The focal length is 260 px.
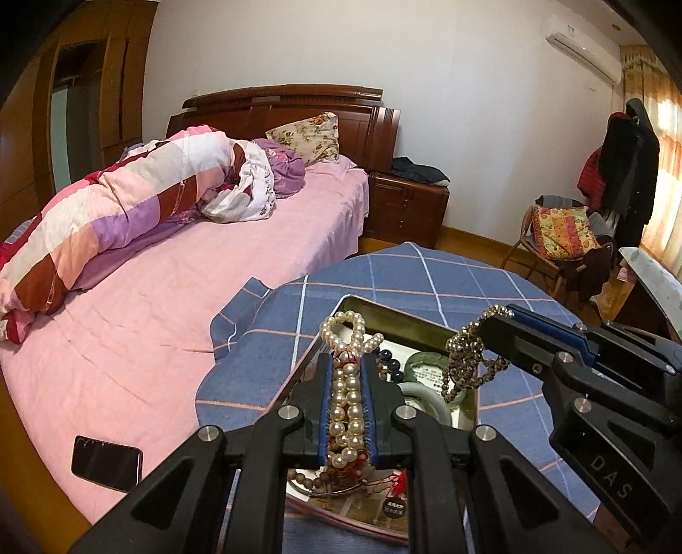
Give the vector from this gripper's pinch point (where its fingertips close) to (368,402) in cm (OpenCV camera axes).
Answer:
(0.9, 0.3, -4.3)

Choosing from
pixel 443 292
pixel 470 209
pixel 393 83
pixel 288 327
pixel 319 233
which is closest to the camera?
pixel 288 327

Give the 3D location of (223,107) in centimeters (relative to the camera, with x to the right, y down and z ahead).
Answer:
(-96.7, -151.5, 156.0)

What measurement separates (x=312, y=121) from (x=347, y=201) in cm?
79.2

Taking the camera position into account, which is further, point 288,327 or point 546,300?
point 546,300

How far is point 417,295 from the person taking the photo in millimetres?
350

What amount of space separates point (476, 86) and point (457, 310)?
199.2 cm

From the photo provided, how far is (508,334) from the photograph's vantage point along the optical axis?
10.3cm

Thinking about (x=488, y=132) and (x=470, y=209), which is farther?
(x=470, y=209)

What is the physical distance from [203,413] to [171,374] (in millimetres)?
235

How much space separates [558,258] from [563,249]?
5.6cm

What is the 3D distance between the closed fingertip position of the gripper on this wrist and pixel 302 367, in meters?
0.076

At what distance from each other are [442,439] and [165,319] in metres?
0.541

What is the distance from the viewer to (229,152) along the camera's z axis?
32.46 inches

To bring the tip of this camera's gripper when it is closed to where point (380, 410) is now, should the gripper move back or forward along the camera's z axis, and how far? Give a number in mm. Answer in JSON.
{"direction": "back", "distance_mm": 49}

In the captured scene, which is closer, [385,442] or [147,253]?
[385,442]

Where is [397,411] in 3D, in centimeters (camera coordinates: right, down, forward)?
(1.7, 3.8, 7.8)

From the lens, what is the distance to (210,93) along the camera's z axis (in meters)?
1.582

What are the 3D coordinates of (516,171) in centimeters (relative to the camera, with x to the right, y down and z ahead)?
(138.1, -98.3, 158.9)

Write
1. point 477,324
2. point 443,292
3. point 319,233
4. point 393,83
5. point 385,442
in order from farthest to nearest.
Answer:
point 393,83
point 319,233
point 443,292
point 477,324
point 385,442

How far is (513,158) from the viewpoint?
1540mm

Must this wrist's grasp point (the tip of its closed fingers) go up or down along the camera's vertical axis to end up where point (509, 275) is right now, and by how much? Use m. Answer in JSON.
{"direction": "up", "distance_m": 0.070}

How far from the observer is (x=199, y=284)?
538 millimetres

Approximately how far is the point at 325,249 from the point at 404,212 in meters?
0.986

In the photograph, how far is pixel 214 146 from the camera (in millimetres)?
731

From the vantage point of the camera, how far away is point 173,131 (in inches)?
64.94

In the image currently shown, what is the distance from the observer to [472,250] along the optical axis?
1916 millimetres
